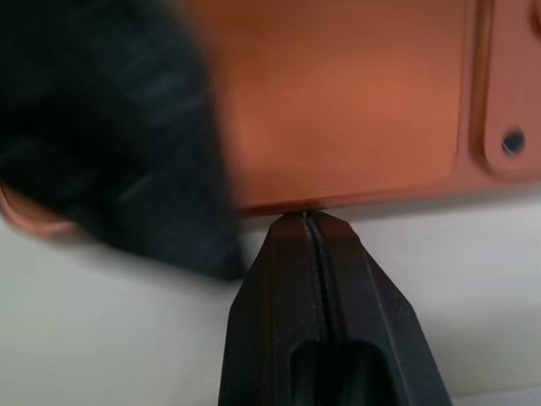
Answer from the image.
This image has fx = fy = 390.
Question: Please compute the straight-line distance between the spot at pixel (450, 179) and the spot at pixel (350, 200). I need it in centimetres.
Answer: Around 2.6 centimetres

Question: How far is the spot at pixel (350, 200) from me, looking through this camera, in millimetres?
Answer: Around 91 millimetres

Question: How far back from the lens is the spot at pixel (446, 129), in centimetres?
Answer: Around 9.0 centimetres

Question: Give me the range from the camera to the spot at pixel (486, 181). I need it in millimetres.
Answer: Around 94 millimetres

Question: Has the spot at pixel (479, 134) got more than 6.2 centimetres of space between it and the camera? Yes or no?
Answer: Yes

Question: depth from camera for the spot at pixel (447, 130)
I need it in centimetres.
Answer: Around 9.0 centimetres

